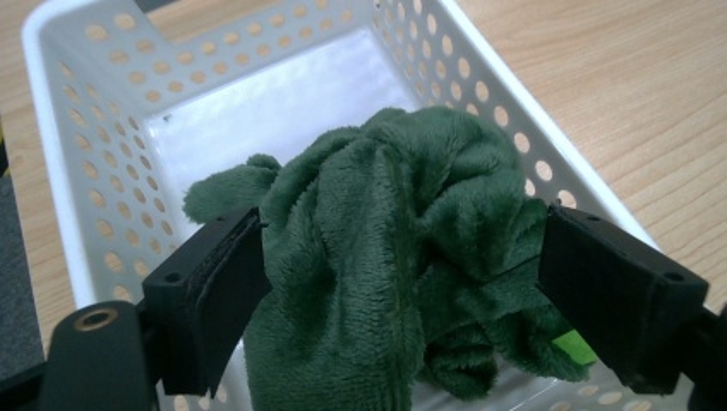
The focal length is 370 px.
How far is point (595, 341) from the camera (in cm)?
7.7
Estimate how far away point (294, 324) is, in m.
0.104
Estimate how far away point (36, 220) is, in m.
0.209
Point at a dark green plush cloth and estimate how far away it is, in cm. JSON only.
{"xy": [386, 197], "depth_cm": 10.7}
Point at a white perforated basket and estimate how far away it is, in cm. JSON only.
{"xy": [84, 136], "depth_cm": 15.7}
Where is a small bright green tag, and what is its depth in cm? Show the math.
Location: (573, 348)
Endpoints: (562, 333), (592, 364)
Span in pixels = sqrt((592 - 562)**2 + (364 - 333)**2) = 43 px
Actual span ~ 1.5 cm
Distance = focal length * actual span / span in pixels = 370 * 1.5 / 43 = 12.9 cm
